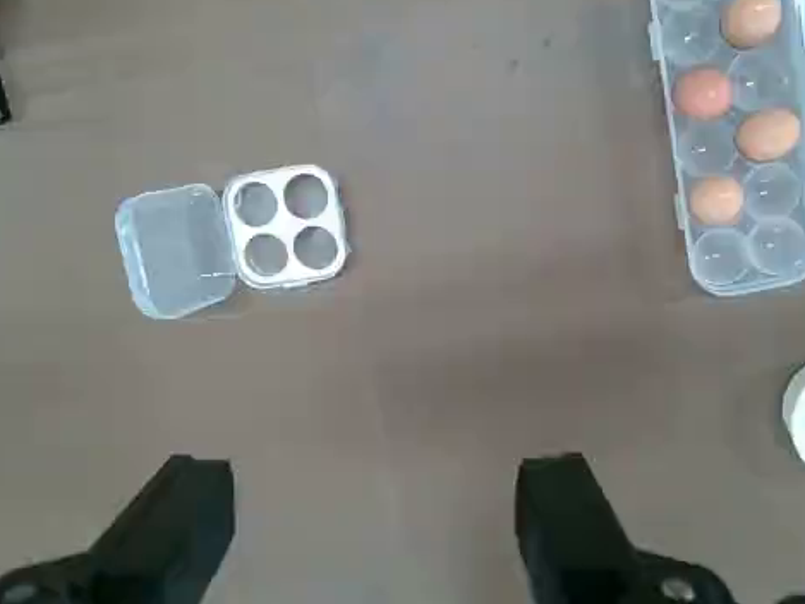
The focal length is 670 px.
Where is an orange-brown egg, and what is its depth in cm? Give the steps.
Position in the image: (716, 199)
Edge pixels: (690, 200), (742, 200)
Apparent size = 742 − 690 = 52 px
True size ≈ 4.2 cm
Depth = focal length × true size / apparent size = 670 × 4.2 / 52 = 54.1 cm
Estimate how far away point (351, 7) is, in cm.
58.0
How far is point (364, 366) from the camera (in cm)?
64.0
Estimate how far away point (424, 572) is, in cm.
67.6
